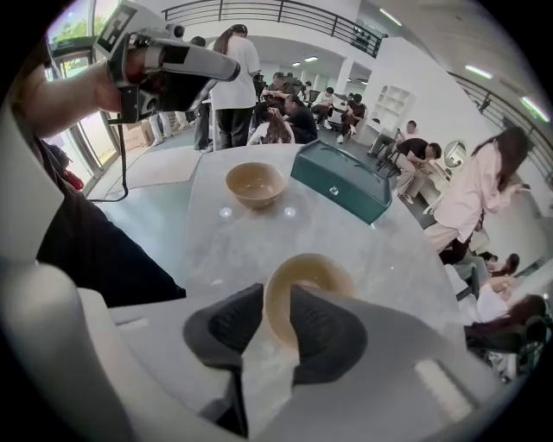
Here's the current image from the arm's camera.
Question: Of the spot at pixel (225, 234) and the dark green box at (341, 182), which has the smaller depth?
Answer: The spot at pixel (225, 234)

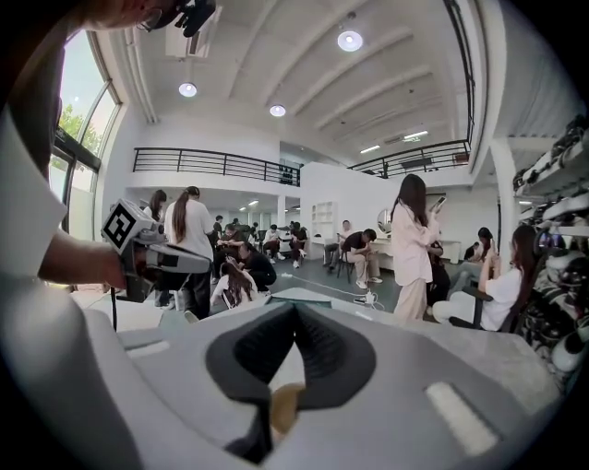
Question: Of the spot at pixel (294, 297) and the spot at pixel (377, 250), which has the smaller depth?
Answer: The spot at pixel (294, 297)

